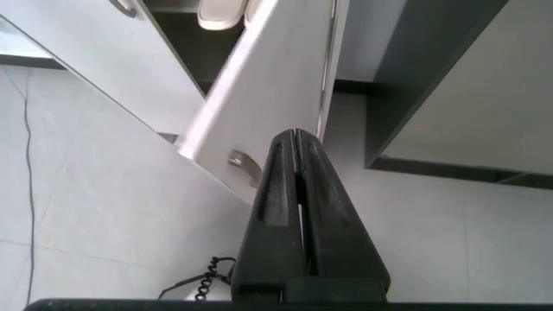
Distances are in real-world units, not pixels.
The Euclidean distance from pixel [361, 185] to pixel [244, 208] measures 0.439 m.
Looking through the camera, pixel [361, 185] is about 1.028 m away.
Pixel [95, 152] and pixel [143, 180] are 0.262 m apart.
Pixel [120, 291] appears at a camera distance of 1.074 m.
The range from the camera to pixel [95, 152] is 1.184 m.
Pixel [104, 138] lies at a distance from pixel [472, 242] of about 1.455 m.
Ranking pixel [104, 138] and pixel [472, 242] by depth, the farther comes out as pixel [104, 138].
